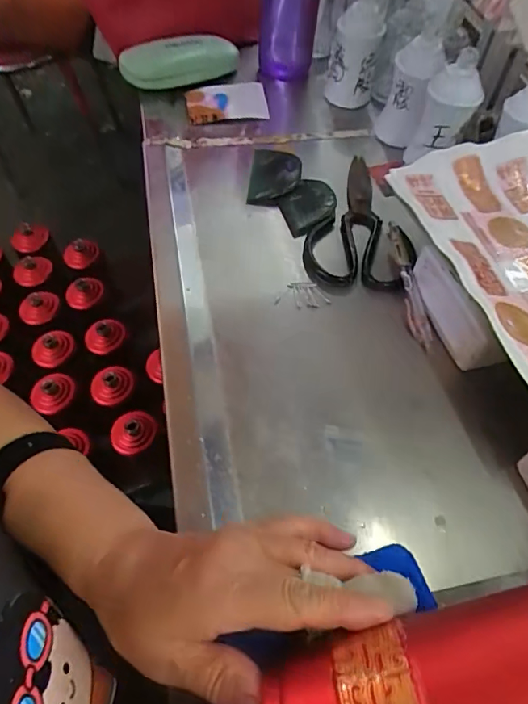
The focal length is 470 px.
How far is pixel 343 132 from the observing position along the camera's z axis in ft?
1.830

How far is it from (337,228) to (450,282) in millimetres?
139

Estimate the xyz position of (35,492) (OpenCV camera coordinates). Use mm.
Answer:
(-137, 84, 281)

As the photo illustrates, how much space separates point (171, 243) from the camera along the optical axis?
438mm

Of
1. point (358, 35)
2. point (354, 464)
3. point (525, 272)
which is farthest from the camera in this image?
point (358, 35)

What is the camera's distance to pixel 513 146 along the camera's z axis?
0.448 metres

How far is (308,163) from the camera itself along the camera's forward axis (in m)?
0.522

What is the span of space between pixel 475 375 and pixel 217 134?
1.251 ft

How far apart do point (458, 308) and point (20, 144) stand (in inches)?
60.89

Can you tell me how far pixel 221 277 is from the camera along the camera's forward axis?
0.437 m

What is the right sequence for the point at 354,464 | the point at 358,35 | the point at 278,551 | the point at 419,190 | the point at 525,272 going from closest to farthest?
the point at 278,551
the point at 354,464
the point at 525,272
the point at 419,190
the point at 358,35

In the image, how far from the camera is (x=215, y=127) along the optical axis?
53.2 cm

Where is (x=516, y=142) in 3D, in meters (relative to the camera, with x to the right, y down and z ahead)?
(0.242, -0.201, 0.448)

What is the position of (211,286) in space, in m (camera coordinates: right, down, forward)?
(-0.048, -0.061, 0.430)

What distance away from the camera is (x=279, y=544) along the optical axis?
250 mm

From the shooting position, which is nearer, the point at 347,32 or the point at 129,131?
the point at 347,32

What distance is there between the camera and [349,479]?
334 mm

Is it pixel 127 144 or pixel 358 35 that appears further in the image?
pixel 127 144

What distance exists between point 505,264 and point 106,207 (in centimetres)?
125.9

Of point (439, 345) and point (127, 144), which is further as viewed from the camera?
point (127, 144)

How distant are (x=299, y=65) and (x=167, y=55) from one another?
0.172m

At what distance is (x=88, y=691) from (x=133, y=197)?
4.314 ft

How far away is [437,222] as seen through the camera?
402mm
